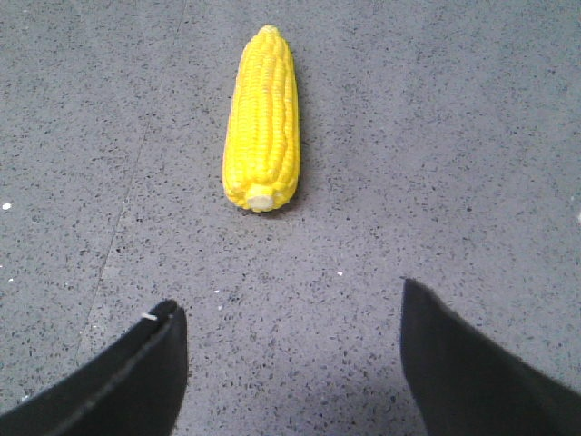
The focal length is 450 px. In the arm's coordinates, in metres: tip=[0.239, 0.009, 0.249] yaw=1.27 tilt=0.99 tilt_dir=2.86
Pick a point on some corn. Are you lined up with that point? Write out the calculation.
Corn: at (260, 159)
Spot straight below the gripper: (308, 432)
Gap right in the picture ≈ -0.024 m
Gap up in the picture ≈ 0.143 m
Picture right, in the arm's axes = (cos(yaw), sin(yaw)) = (cos(1.27), sin(1.27)) = (0.296, 0.955)
Picture up, in the arm's axes = (-sin(yaw), cos(yaw)) = (-0.955, 0.296)
Move = gap right × picture right + gap up × picture up = -0.024 × (0.296, 0.955) + 0.143 × (-0.955, 0.296) = (-0.144, 0.019) m
New position = tip + move = (0.239, 0.009) + (-0.144, 0.019) = (0.095, 0.028) m
Length of the move = √((-0.144)² + 0.019²) = 0.145 m
Lined up (within 0.02 m)? 0.145 ≥ 0.02, so no
